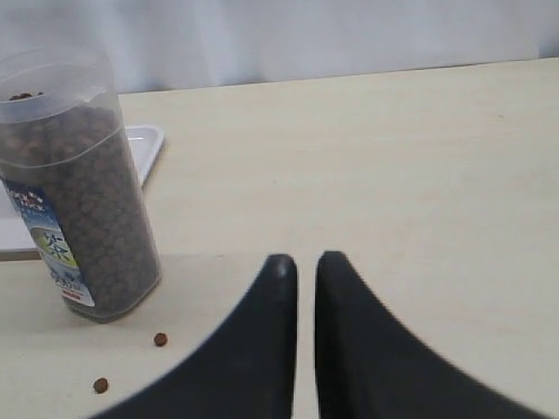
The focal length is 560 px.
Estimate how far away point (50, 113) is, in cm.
29.5
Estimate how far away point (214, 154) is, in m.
0.566
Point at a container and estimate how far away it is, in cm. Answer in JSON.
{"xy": [68, 193], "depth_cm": 32.3}
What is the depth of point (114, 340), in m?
0.369
